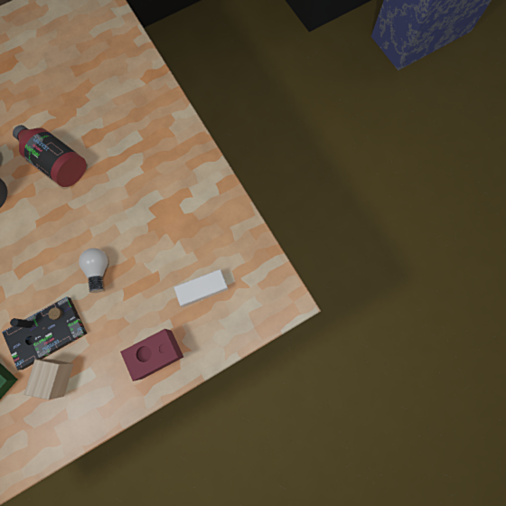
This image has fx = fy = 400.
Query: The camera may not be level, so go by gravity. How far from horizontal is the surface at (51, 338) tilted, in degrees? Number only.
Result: 0
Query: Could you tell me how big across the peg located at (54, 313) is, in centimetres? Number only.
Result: 2.1
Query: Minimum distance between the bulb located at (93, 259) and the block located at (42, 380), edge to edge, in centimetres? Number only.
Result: 12.7
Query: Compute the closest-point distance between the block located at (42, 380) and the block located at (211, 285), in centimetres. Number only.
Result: 21.5
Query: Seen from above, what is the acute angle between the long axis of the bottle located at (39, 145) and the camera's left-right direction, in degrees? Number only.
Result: 37
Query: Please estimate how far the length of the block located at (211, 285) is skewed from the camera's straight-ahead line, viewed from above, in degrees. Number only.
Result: 72
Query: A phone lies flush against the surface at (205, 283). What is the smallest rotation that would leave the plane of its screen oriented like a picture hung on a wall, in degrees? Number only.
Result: 90
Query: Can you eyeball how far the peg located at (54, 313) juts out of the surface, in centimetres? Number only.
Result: 1.0
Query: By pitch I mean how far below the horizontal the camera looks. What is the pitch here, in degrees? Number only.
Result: 76
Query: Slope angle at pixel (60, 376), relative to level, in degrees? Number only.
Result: 89
